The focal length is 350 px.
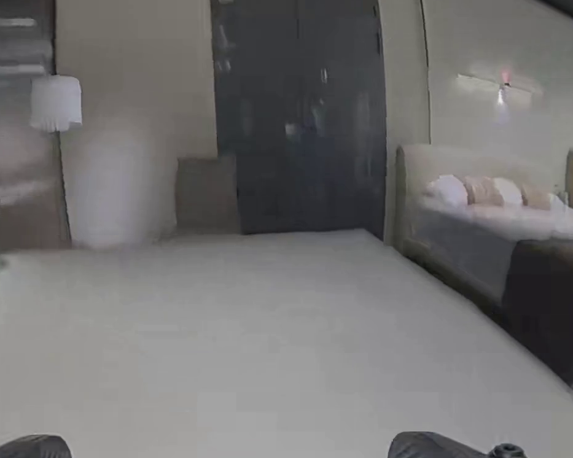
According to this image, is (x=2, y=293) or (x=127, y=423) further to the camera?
(x=2, y=293)

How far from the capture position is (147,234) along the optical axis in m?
2.767

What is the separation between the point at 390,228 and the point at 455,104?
1.345 m

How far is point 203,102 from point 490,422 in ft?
9.187

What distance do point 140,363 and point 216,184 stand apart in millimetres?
1568

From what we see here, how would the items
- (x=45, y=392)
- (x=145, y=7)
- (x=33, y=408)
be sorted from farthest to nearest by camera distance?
(x=145, y=7) → (x=45, y=392) → (x=33, y=408)

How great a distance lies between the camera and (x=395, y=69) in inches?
112.81

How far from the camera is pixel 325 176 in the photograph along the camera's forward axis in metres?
2.973

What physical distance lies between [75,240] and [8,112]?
48.98 inches

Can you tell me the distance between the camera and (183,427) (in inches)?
14.59

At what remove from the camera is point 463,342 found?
0.586m

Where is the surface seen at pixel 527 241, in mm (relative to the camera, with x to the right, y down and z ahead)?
(1217, 22, 1514)

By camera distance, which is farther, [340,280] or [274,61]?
[274,61]

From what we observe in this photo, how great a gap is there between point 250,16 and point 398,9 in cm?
134.7

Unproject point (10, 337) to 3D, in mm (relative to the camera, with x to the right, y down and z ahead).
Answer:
(-563, 210, 538)

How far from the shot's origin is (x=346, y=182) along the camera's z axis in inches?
118.52

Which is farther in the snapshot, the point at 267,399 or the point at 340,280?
the point at 340,280

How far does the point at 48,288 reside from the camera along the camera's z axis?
2.698 ft

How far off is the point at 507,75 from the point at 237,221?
10.486ft

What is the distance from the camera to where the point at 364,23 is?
9.005ft

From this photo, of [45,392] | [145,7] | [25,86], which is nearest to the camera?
[45,392]

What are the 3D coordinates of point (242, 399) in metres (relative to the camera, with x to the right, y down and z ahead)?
(-0.055, 0.231, 0.432)

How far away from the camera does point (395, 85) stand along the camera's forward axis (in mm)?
2897
